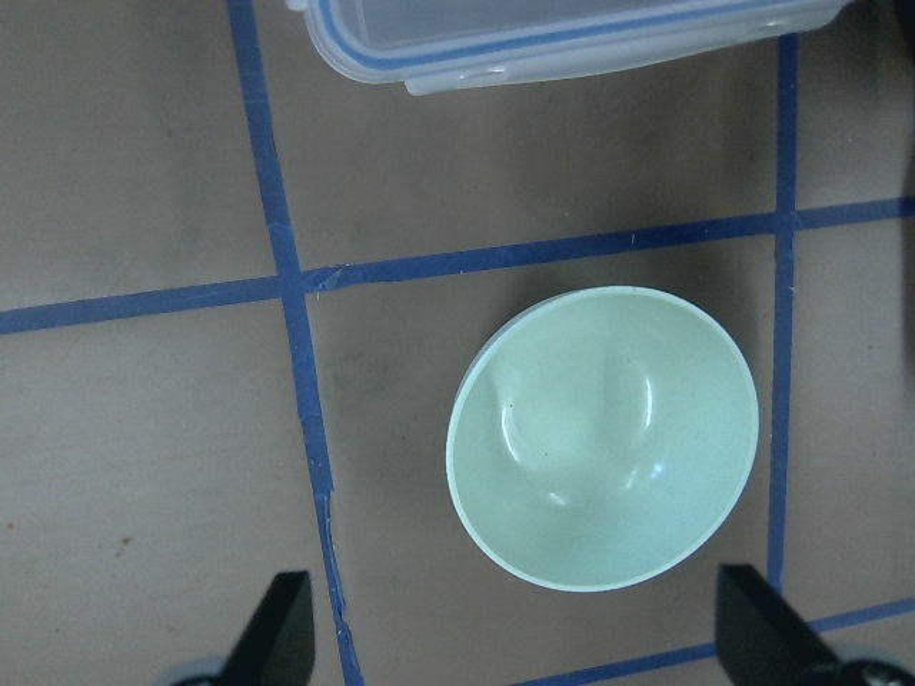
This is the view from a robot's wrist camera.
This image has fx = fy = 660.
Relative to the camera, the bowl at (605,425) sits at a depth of 331 mm.
